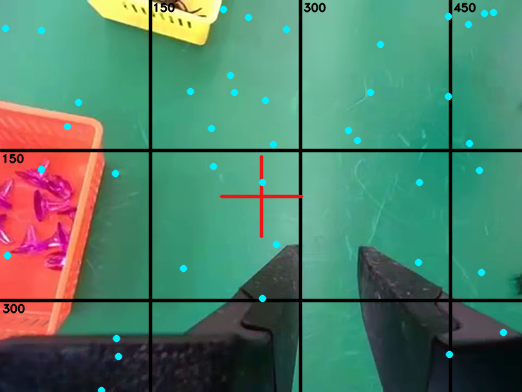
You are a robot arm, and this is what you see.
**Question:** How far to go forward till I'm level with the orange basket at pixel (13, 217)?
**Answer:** About 14.4 cm.

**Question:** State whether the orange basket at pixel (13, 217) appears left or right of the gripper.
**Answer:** Left.

